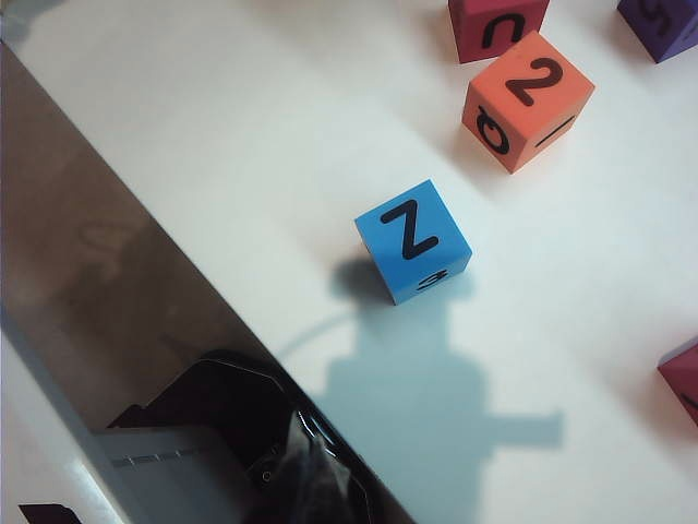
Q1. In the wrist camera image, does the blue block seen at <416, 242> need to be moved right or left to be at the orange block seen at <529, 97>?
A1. right

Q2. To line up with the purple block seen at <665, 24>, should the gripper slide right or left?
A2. right

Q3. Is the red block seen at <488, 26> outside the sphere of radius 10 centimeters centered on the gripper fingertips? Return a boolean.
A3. true

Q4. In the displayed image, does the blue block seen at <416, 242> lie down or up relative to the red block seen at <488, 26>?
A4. down

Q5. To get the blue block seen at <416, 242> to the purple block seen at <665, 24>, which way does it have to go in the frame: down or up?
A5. up

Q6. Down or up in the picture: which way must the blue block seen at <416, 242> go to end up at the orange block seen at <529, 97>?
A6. up

